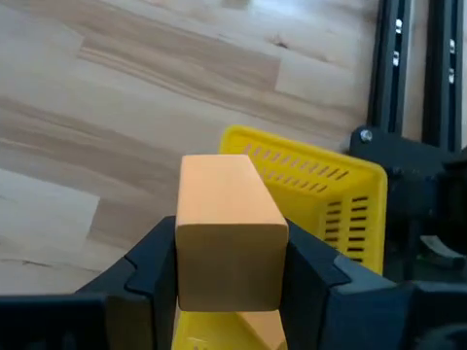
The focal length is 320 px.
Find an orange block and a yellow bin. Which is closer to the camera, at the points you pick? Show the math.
Orange block: at (232, 225), depth ≈ 8.5 cm
Yellow bin: at (327, 186), depth ≈ 23.8 cm
Compare the depths: 8.5 < 23.8
Closer to the camera: orange block
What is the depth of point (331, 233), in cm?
23.9
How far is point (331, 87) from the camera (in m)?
0.290
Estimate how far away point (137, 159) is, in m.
0.250
